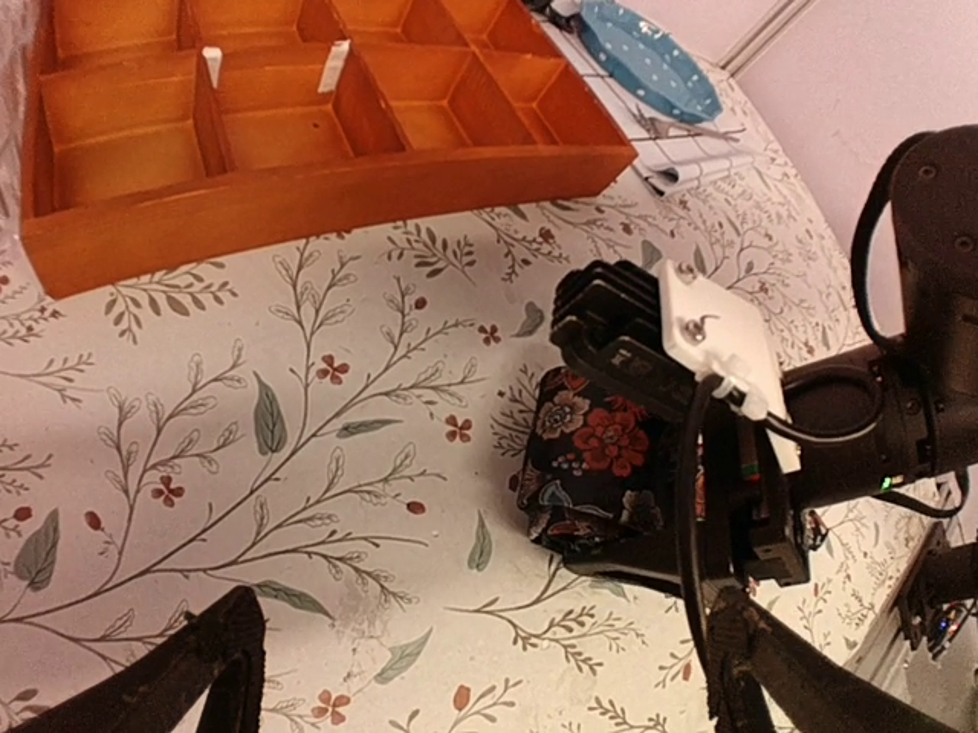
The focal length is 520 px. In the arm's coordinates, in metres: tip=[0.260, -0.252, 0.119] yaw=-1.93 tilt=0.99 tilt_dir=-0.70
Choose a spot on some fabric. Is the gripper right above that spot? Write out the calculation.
Fabric: at (297, 419)
Spot straight below the gripper: (355, 608)
Gap right in the image ≈ -0.030 m
Gap up in the image ≈ 0.074 m
Image right, in the arm's axes = (cos(yaw), sin(yaw)) = (cos(-1.93), sin(-1.93)) = (-0.352, -0.936)
Image up, in the arm's axes = (-sin(yaw), cos(yaw)) = (0.936, -0.352)
Move = gap right · image right + gap up · image up = -0.030 · (-0.352, -0.936) + 0.074 · (0.936, -0.352) = (0.080, 0.002) m
Target = tip + move = (0.260, -0.252) + (0.080, 0.002) = (0.340, -0.250) m
Length of the move = √(0.080² + 0.002²) = 0.080 m
Lined up (within 0.02 m)? 0.080 ≥ 0.02, so no
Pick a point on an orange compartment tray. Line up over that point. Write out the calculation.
Orange compartment tray: at (158, 168)
Spot straight below the gripper: (355, 608)
Gap right in the image ≈ -0.127 m
Gap up in the image ≈ 0.184 m
Image right, in the arm's axes = (cos(yaw), sin(yaw)) = (cos(-1.93), sin(-1.93)) = (-0.352, -0.936)
Image up, in the arm's axes = (-sin(yaw), cos(yaw)) = (0.936, -0.352)
Move = gap right · image right + gap up · image up = -0.127 · (-0.352, -0.936) + 0.184 · (0.936, -0.352) = (0.217, 0.054) m
Target = tip + move = (0.260, -0.252) + (0.217, 0.054) = (0.477, -0.198) m
Length of the move = √(0.217² + 0.054²) = 0.224 m
Lined up before moving (within 0.02 m)? 0.224 ≥ 0.02, so no
